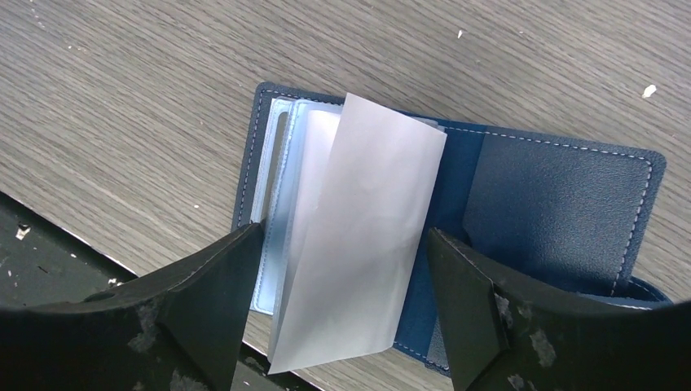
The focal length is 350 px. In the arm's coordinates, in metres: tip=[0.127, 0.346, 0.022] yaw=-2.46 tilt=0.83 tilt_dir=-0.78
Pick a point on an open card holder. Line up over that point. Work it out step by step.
Open card holder: at (554, 204)
Going straight down, the gripper lands at: (340, 236)
Gap right in the image ≈ 0.079 m
Gap up in the image ≈ 0.015 m
Image right, in the arm's axes = (cos(yaw), sin(yaw)) = (cos(-2.46), sin(-2.46)) = (-0.777, -0.630)
Image up, in the arm's axes = (-sin(yaw), cos(yaw)) = (0.630, -0.777)
Move = gap right × image right + gap up × image up = 0.079 × (-0.777, -0.630) + 0.015 × (0.630, -0.777) = (-0.052, -0.061) m
Target = tip + move = (0.127, 0.346) + (-0.052, -0.061) = (0.075, 0.285) m
Distance to move = √((-0.052)² + (-0.061)²) = 0.080 m
Lined up before moving (within 0.02 m)? 0.080 ≥ 0.02, so no
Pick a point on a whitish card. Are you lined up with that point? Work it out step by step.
Whitish card: at (367, 245)
Going straight down, the gripper lands at: (340, 236)
Gap right in the image ≈ 0.013 m
Gap up in the image ≈ 0.000 m
Image right, in the arm's axes = (cos(yaw), sin(yaw)) = (cos(-2.46), sin(-2.46)) = (-0.777, -0.630)
Image up, in the arm's axes = (-sin(yaw), cos(yaw)) = (0.630, -0.777)
Move = gap right × image right + gap up × image up = 0.013 × (-0.777, -0.630) + 0.000 × (0.630, -0.777) = (-0.010, -0.008) m
Target = tip + move = (0.127, 0.346) + (-0.010, -0.008) = (0.117, 0.338) m
Distance to move = √((-0.010)² + (-0.008)²) = 0.013 m
Lined up (within 0.02 m)? 0.013 < 0.02, so yes
